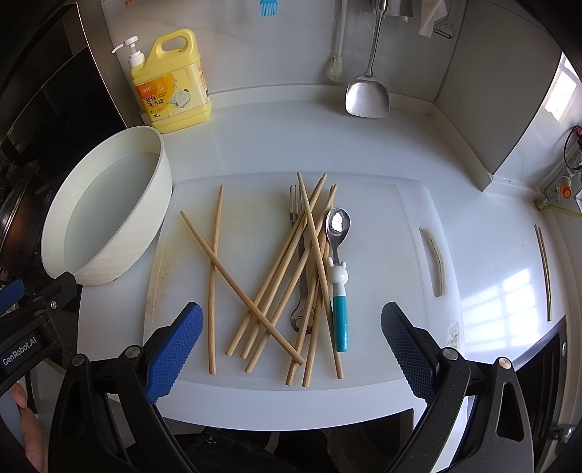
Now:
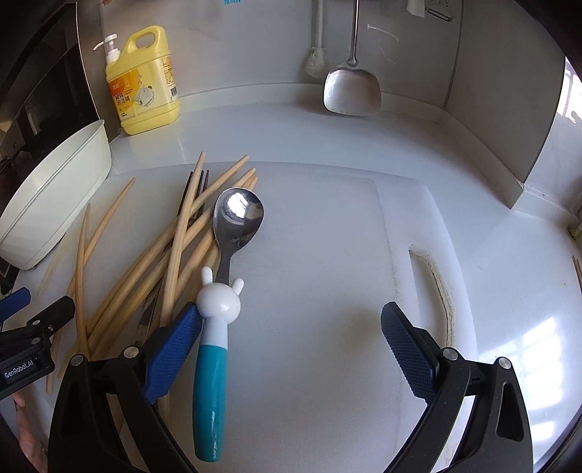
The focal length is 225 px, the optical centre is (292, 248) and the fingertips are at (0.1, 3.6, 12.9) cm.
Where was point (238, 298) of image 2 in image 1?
[346, 271]
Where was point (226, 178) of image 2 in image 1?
[318, 193]
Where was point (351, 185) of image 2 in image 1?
[384, 189]
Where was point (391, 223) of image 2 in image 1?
[409, 213]
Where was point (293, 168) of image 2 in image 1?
[346, 176]
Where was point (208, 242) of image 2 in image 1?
[325, 241]
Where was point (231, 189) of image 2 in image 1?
[333, 210]
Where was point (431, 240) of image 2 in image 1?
[430, 222]
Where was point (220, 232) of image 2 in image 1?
[331, 238]
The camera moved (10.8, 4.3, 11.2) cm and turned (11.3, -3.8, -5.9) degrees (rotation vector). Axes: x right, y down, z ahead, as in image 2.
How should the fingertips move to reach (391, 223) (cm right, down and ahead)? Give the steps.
In image 1: (409, 213)
Lens distortion: too large to triangulate
Estimated depth ≈ 15.6 cm
Right of the camera ≈ 7.5 cm
Down from the camera ≈ -1.9 cm
From the fingertips = (right, down, depth) - fingertips = (7.5, -1.9, 15.6) - (0.1, 3.6, 12.9) = (7.4, -5.5, 2.7) cm
Between the fingers? no
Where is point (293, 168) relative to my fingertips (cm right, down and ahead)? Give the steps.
In image 1: (346, 176)
Lens distortion: too large to triangulate
Estimated depth ≈ 19.7 cm
Right of the camera ≈ 0.1 cm
Down from the camera ≈ -7.4 cm
From the fingertips = (right, down, depth) - fingertips = (0.1, -7.4, 19.7) - (0.1, 3.6, 12.9) = (0.0, -11.0, 6.8) cm
Between the fingers? no
